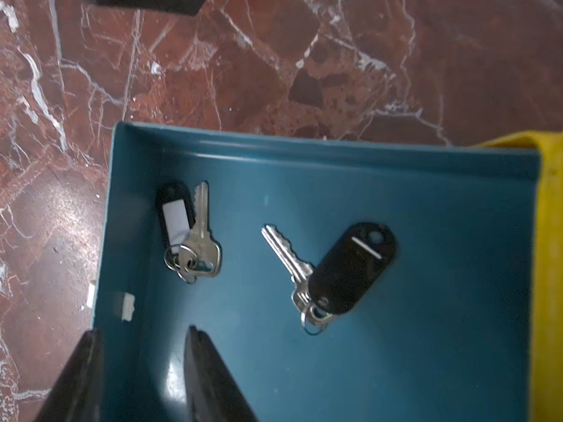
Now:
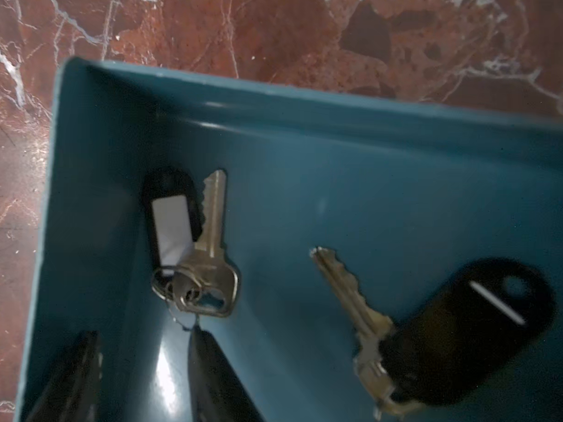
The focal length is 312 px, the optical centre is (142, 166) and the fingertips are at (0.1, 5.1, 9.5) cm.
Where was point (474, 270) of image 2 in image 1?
[353, 230]
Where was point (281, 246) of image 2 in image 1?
[244, 228]
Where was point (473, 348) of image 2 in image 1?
[355, 276]
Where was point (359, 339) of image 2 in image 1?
[294, 280]
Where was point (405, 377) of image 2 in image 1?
[320, 299]
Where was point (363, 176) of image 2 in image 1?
[289, 180]
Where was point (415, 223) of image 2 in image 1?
[320, 206]
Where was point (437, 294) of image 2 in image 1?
[335, 246]
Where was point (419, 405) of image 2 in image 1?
[330, 316]
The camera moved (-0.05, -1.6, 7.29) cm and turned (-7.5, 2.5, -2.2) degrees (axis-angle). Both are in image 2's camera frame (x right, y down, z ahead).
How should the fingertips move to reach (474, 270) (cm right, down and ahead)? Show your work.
Match in image 1: (353, 230)
Lens distortion: small
With the camera's turn undone = (353, 230) rotated by (7.5, -2.5, 2.2) degrees = (328, 195)
Parallax in x = 328 − 474 = -146 px
Pixels from centre = 328 − 142 = 186 px
Depth = (focal length × move right − pixels from centre × move ahead) ÷ parallax = (312 × (-0.05) − 186 × 7.29) ÷ (-146) = (-15.6 − 1355.94) ÷ (-146) = -1371.54 ÷ (-146) = 9.4 cm
Right of the camera ≈ 10.0 cm
Down from the camera ≈ 3.0 cm
Offset = (right, down, depth) − fingertips = (10.0, 3.0, 9.4) − (0.1, 5.1, 9.5) = (9.9, -2.1, -0.1) cm
Between the fingers? no
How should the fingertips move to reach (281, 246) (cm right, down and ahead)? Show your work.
Match in image 1: (244, 228)
Lens distortion: small
With the camera's turn undone = (244, 228) rotated by (7.5, -2.5, 2.2) degrees = (226, 189)
Parallax in y = 189 − 246 = -57 px
Pixels from centre = 189 − 166 = 23 px
Depth = (focal length × move down − pixels from centre × move ahead) ÷ parallax = (312 × (-1.6) − 23 × 7.29) ÷ (-57) = (-499.2 − 167.67) ÷ (-57) = -666.87 ÷ (-57) = 11.7 cm
Right of the camera ≈ 5.2 cm
Down from the camera ≈ 2.8 cm
Offset = (right, down, depth) − fingertips = (5.2, 2.8, 11.7) − (0.1, 5.1, 9.5) = (5.1, -2.3, 2.2) cm
Between the fingers? no
